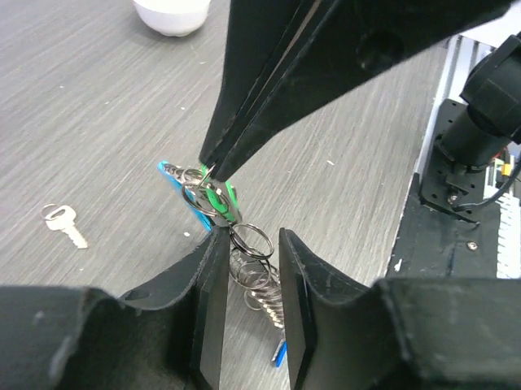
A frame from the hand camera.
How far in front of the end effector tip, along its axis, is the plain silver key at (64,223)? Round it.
0.09m
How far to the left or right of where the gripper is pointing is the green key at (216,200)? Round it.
left 0.02m
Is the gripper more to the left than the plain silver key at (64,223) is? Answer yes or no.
no
